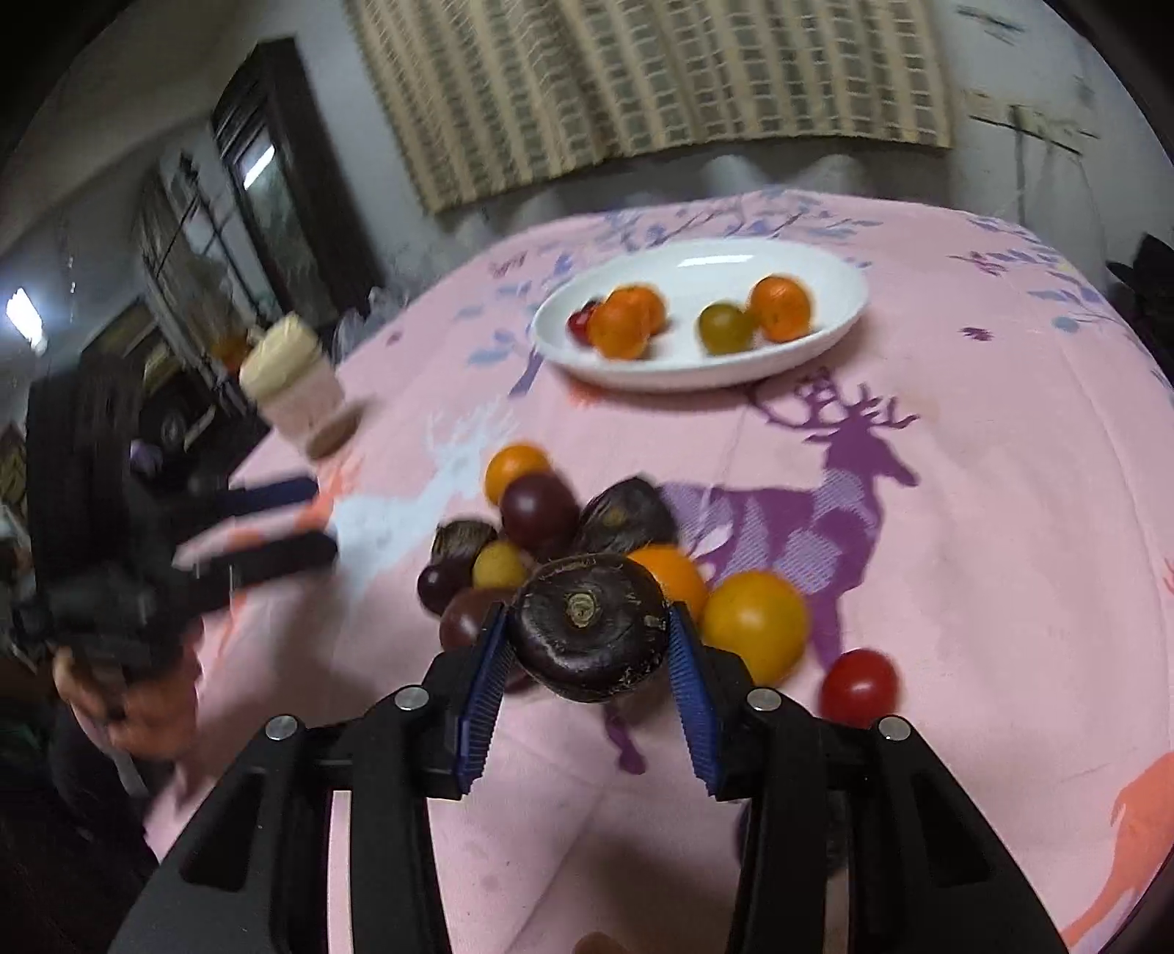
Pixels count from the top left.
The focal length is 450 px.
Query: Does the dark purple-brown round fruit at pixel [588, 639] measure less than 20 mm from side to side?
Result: no
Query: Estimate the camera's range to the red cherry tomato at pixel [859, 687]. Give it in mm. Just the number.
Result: 104
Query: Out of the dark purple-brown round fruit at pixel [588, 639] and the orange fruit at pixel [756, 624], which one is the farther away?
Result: orange fruit
